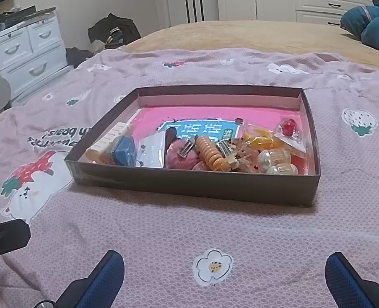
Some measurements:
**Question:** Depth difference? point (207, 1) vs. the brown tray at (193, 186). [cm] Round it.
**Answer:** 260 cm

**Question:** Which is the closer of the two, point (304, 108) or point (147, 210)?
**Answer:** Point (147, 210)

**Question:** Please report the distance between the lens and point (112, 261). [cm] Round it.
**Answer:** 10 cm

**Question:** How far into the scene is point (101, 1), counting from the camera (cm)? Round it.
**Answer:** 221 cm

